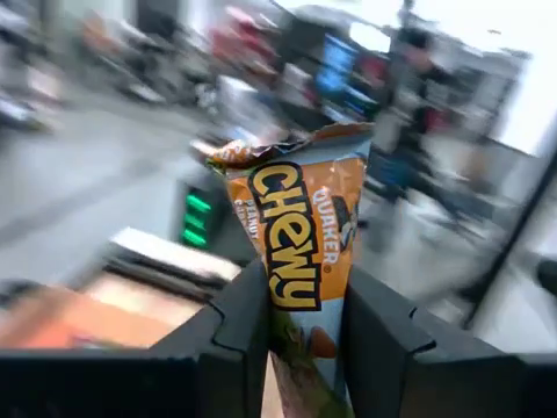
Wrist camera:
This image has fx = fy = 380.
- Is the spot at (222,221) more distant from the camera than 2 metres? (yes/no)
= Yes.
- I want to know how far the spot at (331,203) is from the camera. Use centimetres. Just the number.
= 8.7
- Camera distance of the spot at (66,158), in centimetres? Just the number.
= 352.4
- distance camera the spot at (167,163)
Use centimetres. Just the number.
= 409.1
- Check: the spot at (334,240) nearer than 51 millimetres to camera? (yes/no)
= No.
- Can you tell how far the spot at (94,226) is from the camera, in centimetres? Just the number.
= 263.8
